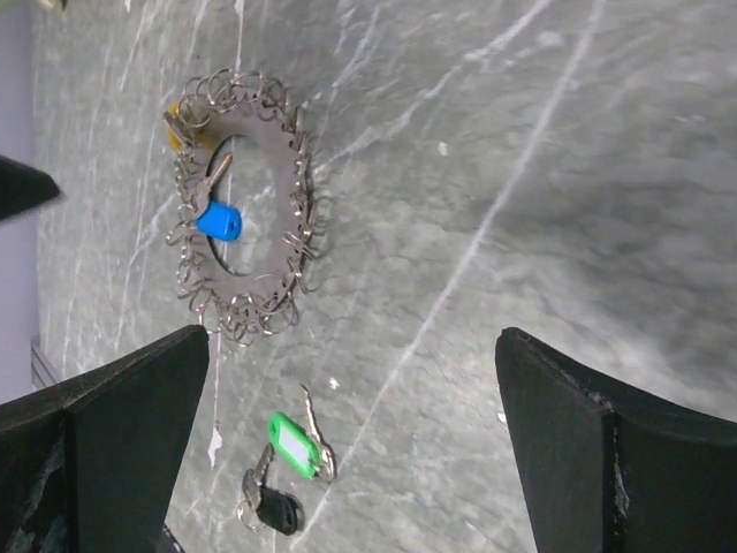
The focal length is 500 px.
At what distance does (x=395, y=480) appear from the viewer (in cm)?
23.5

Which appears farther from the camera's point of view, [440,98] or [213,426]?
[213,426]

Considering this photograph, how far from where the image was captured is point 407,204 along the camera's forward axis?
8.51 inches

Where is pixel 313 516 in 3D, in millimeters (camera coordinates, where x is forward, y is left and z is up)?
(282, 31, -136)

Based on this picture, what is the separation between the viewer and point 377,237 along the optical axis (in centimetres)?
23.1

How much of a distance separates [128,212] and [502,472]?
38.5 centimetres

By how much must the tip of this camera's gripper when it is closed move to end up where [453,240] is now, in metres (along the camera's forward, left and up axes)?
(0.052, -0.039, 0.033)

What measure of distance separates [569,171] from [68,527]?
16.3 cm

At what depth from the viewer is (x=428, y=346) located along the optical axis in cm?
21.4

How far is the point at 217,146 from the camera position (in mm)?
318

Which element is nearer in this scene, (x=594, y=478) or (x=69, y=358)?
(x=594, y=478)

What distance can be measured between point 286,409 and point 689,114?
24.2 centimetres

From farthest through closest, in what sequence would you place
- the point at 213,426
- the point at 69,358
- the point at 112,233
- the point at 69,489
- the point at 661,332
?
the point at 69,358 > the point at 112,233 > the point at 213,426 > the point at 661,332 > the point at 69,489

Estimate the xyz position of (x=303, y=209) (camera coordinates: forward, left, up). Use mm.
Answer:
(265, 34, 36)

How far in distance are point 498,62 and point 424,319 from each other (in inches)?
4.13

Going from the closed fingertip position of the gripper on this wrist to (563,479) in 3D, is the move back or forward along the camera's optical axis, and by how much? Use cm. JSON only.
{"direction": "back", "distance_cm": 5.2}

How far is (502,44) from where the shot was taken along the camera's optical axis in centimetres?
17.9

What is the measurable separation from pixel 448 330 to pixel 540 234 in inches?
2.19

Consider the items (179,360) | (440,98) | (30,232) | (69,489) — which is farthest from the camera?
(30,232)

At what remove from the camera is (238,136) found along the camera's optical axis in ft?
1.003

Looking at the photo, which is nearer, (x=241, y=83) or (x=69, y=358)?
(x=241, y=83)

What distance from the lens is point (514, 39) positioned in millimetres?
176

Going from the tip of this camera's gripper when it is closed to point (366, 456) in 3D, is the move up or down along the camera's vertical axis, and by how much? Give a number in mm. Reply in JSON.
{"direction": "down", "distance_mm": 71}

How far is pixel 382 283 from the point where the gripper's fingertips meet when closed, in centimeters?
8.3

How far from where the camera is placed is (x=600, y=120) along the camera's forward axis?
157 mm

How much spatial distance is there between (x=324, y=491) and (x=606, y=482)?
22.1cm

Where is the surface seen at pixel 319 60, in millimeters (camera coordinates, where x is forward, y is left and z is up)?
(248, 24, 108)
